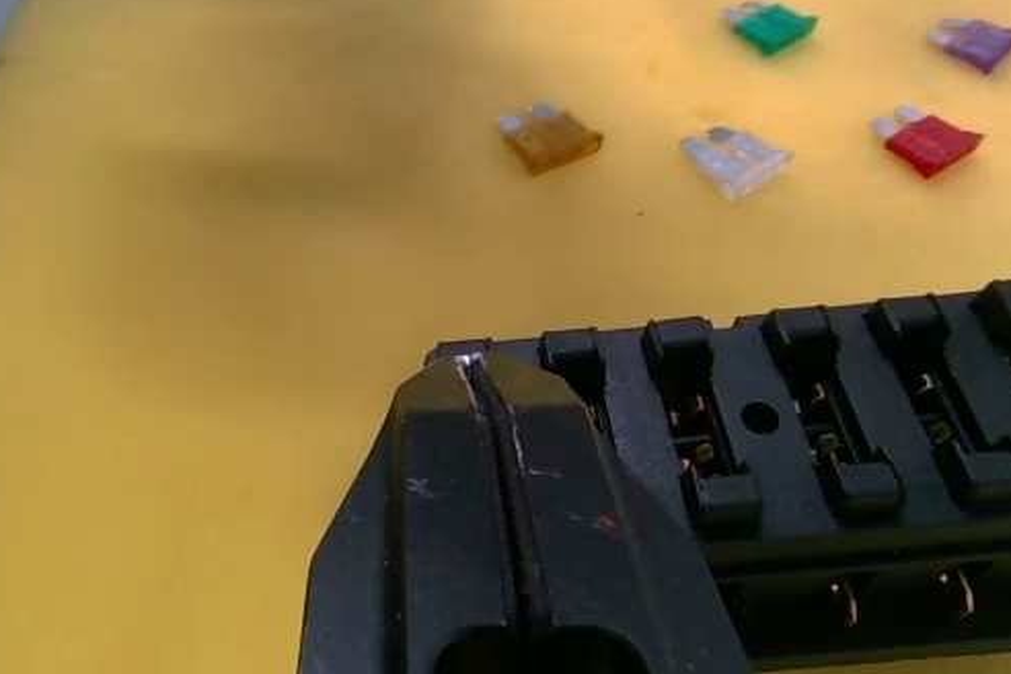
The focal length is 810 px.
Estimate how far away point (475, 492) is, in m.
0.067
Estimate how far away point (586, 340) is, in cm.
12.4
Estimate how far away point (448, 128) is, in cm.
18.8
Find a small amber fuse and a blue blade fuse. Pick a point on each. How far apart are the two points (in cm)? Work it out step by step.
Small amber fuse: at (545, 134), depth: about 18.0 cm
Blue blade fuse: at (726, 155), depth: about 18.2 cm
Offset across the image: about 4.2 cm
Depth offset = 18.2 - 18.0 = 0.2 cm
Total distance = sqrt(offset across the image^2 + depth offset^2) = sqrt(4.2^2 + 0.2^2) = 4.2 cm
